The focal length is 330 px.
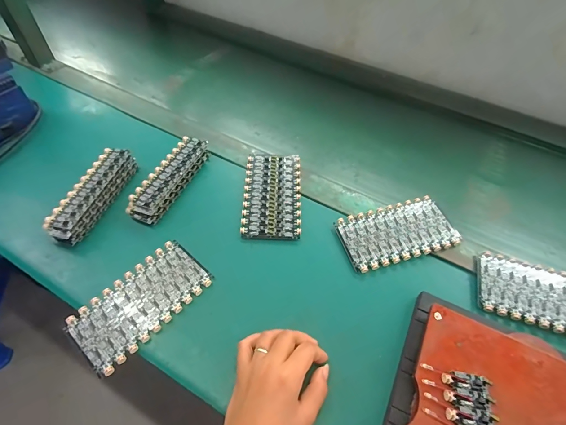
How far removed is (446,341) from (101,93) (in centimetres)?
71.8

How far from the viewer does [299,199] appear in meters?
0.51

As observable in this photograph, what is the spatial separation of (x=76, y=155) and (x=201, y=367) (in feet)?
1.43

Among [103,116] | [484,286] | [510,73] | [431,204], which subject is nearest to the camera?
[484,286]

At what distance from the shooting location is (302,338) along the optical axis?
0.36 meters

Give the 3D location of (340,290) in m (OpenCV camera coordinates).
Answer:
(0.075, 0.103, 0.432)

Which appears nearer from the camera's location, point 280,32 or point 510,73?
point 510,73

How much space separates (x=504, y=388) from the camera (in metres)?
0.34

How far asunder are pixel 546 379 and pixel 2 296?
1297mm

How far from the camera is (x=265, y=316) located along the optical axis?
1.351 feet

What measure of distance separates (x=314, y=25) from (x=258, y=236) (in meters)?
0.61

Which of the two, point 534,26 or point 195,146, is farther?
point 534,26

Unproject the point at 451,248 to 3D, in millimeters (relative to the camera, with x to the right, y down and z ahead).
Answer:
(239, 52, 478)

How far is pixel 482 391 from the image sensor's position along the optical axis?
1.071 feet

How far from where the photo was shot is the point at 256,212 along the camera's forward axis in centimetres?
49.6

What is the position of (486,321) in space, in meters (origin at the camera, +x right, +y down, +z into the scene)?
(0.249, 0.134, 0.410)

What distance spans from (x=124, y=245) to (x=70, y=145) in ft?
0.85

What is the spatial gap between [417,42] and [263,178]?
471mm

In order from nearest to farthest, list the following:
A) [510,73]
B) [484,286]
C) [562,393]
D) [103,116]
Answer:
[562,393] < [484,286] < [103,116] < [510,73]

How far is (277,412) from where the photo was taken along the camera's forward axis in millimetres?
303

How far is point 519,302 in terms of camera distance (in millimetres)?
424

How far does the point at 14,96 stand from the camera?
55.3cm

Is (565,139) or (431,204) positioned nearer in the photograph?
(431,204)
